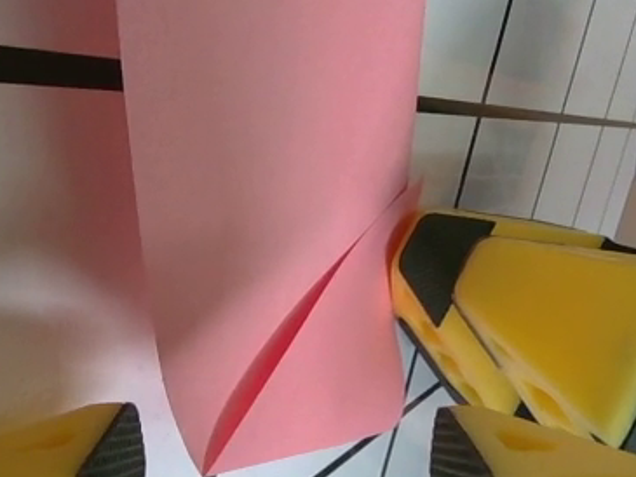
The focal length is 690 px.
Input: Point to the paper.
Output: column 263, row 112
Input: What's the camera's distance to the surface at column 579, row 404? Roughly is fine. Write numbers in words.
Output: thirteen centimetres
